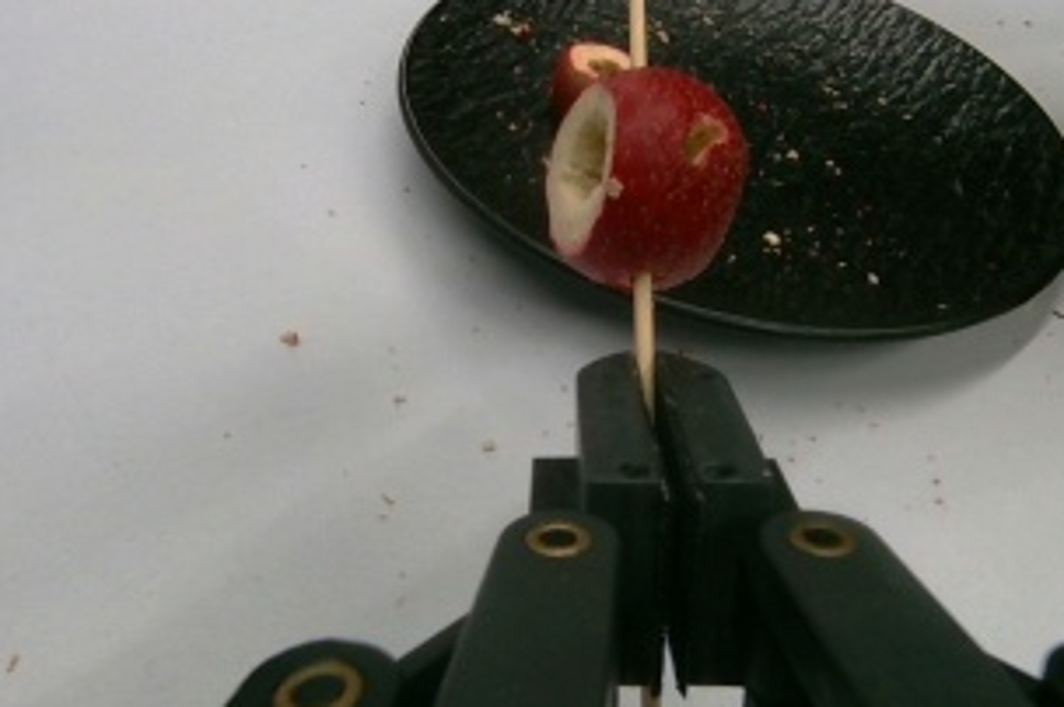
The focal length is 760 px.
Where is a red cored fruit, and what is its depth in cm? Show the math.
Location: (645, 169)
Endpoints: (614, 286), (675, 70)
Span in the image = √((675 - 614)² + (286 - 70)²) = 224 px
Physical span ≈ 2.6 cm
Distance from the camera = focal length · physical span / span in the image = 760 · 2.6 / 224 = 8.8 cm
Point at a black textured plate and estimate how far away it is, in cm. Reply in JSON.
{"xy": [908, 215], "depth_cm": 22.4}
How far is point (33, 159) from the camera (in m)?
0.214
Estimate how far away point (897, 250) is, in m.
0.211
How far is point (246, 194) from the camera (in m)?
0.214
